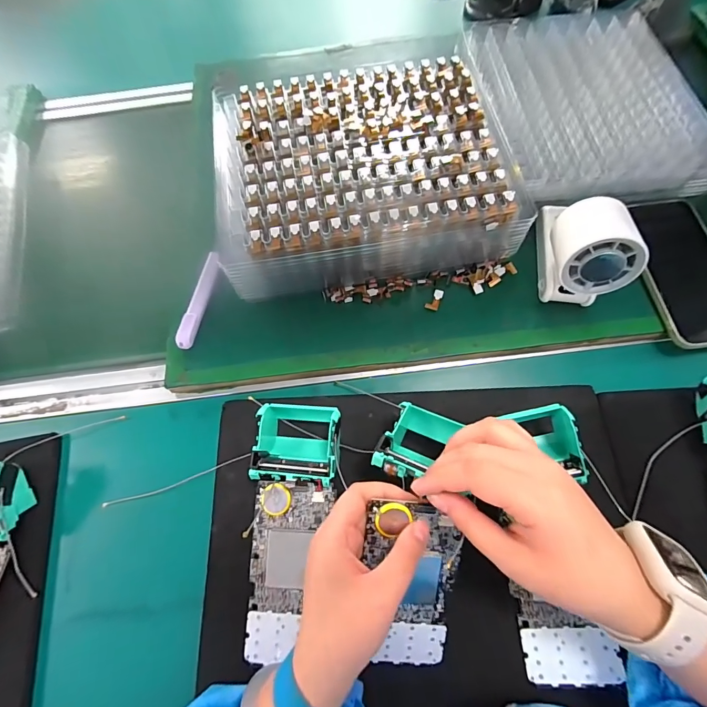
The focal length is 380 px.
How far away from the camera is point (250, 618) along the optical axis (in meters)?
0.296

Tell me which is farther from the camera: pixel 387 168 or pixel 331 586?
pixel 387 168

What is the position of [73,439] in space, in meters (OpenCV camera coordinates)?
(-0.274, 0.083, 0.371)

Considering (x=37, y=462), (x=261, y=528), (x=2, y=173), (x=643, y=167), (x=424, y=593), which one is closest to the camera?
(x=424, y=593)

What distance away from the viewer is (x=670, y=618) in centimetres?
19.1

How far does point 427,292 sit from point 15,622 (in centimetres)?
45.5

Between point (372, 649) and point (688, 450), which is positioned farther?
point (688, 450)

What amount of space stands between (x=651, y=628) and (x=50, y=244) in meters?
0.632

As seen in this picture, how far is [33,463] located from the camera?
35.2cm

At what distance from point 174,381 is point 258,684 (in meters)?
0.246

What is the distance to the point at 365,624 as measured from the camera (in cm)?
22.5

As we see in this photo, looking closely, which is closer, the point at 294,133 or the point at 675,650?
the point at 675,650

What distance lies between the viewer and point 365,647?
22.3 cm

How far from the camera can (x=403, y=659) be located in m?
0.278

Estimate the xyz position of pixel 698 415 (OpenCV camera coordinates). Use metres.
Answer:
(0.302, 0.053, 0.334)

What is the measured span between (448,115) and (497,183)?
9.5 centimetres

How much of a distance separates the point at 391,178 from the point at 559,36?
1.204 ft

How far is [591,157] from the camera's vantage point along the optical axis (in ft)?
1.349

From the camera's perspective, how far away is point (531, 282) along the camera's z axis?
38.4cm

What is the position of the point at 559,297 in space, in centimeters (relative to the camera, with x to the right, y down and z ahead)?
(19.6, -5.4, 36.2)

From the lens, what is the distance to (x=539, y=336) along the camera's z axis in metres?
0.363

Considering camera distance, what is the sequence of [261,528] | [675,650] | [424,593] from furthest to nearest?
[261,528]
[424,593]
[675,650]

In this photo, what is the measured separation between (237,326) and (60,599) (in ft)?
0.913
